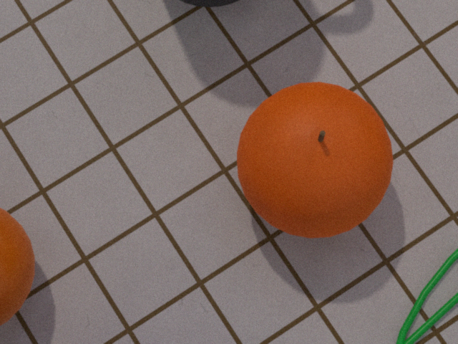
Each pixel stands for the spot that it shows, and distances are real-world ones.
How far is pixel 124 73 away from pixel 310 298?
0.515 ft

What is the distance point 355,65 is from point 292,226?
0.114 m

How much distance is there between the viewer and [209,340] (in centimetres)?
47.5

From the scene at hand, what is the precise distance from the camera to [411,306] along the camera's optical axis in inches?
18.86

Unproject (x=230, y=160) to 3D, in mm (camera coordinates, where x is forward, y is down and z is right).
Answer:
(499, -6, 1)

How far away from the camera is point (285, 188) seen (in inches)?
16.97

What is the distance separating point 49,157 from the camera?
500 mm

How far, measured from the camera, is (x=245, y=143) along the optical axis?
447 millimetres

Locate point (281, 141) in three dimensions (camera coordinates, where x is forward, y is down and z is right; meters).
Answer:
(0.431, -0.014, 0.024)

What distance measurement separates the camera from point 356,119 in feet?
1.429

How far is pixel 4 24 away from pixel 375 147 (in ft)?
0.723

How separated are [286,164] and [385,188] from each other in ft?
0.175

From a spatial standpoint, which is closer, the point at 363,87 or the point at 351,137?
the point at 351,137

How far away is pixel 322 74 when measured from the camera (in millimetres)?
511

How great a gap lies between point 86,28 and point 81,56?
0.055ft

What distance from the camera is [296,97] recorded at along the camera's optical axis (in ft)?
1.448

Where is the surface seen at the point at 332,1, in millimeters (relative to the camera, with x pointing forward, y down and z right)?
(522, -95, 57)

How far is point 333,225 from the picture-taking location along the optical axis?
441 mm

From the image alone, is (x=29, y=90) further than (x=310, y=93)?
Yes

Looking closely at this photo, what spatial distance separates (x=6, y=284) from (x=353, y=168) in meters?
0.168
